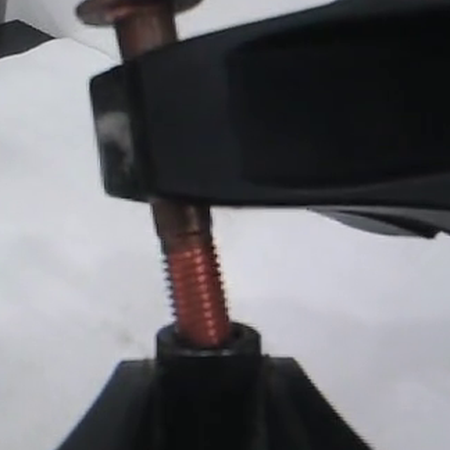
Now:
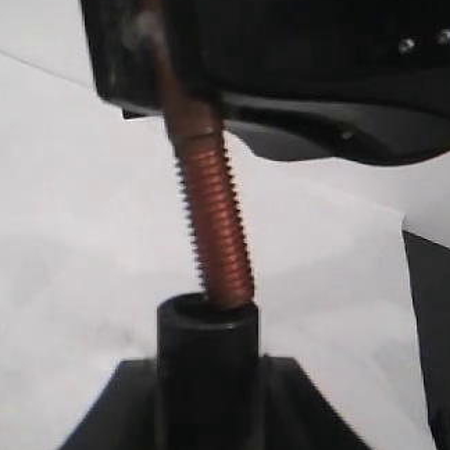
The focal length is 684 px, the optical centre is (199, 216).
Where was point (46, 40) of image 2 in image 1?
hidden
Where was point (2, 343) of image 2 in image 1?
hidden
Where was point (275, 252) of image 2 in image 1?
[422, 303]
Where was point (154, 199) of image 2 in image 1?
[290, 232]
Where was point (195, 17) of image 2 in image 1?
moved
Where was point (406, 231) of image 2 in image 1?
out of view
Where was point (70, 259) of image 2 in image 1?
hidden
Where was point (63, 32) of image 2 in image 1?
hidden
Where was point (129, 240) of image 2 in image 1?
[259, 276]
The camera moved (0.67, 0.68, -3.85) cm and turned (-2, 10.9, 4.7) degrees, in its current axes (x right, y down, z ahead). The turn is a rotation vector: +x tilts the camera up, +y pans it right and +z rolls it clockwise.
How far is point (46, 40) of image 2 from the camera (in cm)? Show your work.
Same point in image 1: hidden, so can't triangulate
Depth ≈ 72.5 cm
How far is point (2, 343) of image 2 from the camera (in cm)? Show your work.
Same point in image 1: hidden, so can't triangulate
Depth ≈ 42.0 cm
